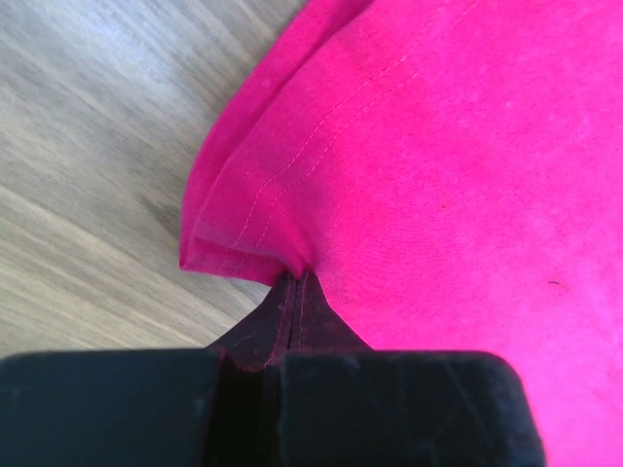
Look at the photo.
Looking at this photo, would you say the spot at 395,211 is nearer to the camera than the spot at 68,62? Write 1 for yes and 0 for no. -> 0
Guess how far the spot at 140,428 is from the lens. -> 3.0 centimetres
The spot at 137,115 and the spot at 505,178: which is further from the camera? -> the spot at 505,178
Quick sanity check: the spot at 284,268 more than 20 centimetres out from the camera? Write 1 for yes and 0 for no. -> 0
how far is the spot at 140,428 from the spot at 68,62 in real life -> 10.5 centimetres
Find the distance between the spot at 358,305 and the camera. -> 16.5 centimetres
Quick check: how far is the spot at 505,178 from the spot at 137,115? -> 12.3 centimetres
